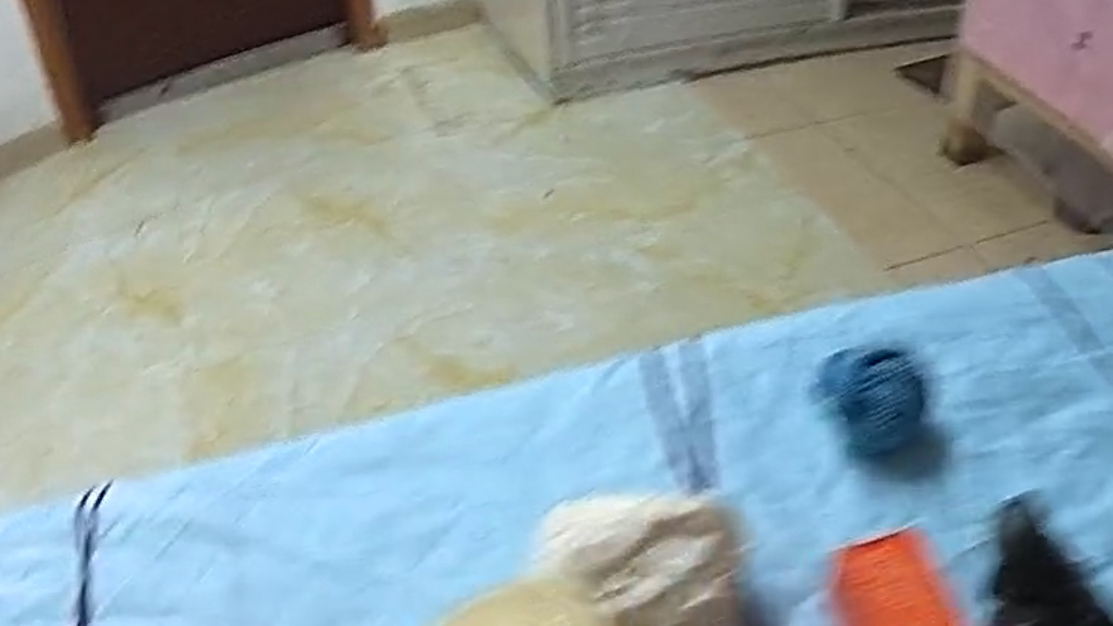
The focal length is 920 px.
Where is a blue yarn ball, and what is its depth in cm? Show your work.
Position in the image: (877, 394)
Edges: (852, 352), (906, 447)
Size in pixels = √((906 - 852)² + (447 - 352)²) = 109 px
True size ≈ 3.5 cm
Depth = focal length · true size / size in pixels = 920 · 3.5 / 109 = 29.5 cm
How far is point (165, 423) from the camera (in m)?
1.327
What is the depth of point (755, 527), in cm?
27.3
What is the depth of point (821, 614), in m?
0.253
